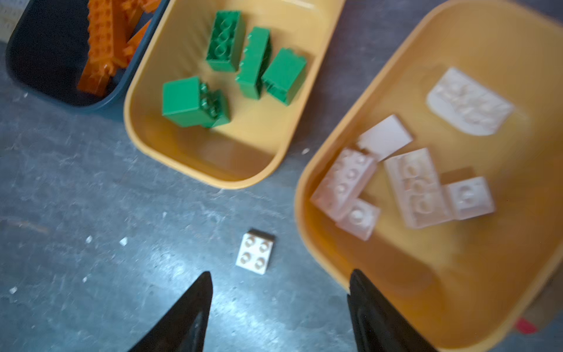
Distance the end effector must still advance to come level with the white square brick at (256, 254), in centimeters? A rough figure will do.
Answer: 9 centimeters
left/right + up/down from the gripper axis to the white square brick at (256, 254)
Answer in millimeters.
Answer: 24 millimeters to the left, then 77 millimeters down
